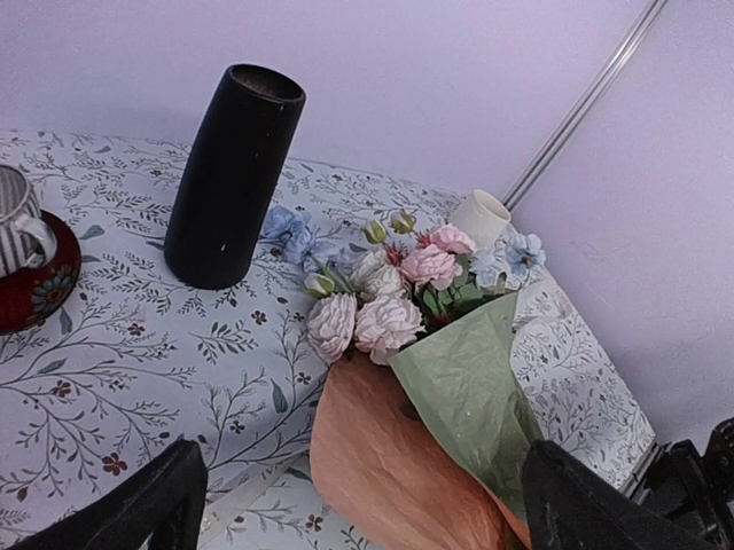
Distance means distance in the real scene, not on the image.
Please give distance of the spot at pixel [85, 327] from the spot at pixel [524, 418]. Answer in a sentence.

Measured in 3D, the distance from the spot at pixel [85, 327] to the spot at pixel [524, 418] is 45.8 cm.

I need to know if the spot at pixel [85, 327] is closer than 40 cm to the camera. Reply YES or NO.

YES

Find the distance between the spot at pixel [310, 268] and the camera. Use a full sentence.

The distance between the camera and the spot at pixel [310, 268] comes out to 45.0 cm.

What's the depth of the spot at pixel [68, 50] in this frame? Answer in a sentence.

The spot at pixel [68, 50] is at a depth of 34.7 cm.

How far from the camera would you say the spot at pixel [524, 418] is? Answer in a sentence.

The picture puts the spot at pixel [524, 418] at a depth of 39.4 cm.

